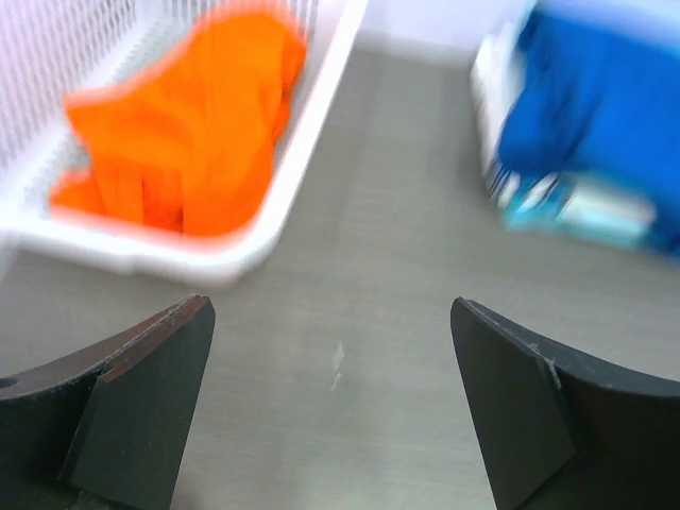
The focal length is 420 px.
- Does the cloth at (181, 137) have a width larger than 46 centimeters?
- nope
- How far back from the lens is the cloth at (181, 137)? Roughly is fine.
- Around 12 inches.
